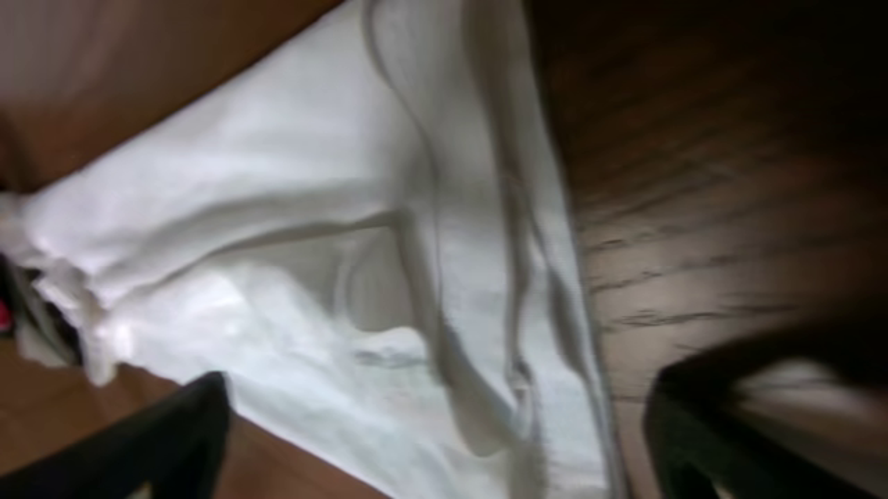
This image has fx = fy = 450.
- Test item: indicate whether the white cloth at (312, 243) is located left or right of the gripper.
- left
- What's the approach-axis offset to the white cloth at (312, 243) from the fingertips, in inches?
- approx. 2.5 inches
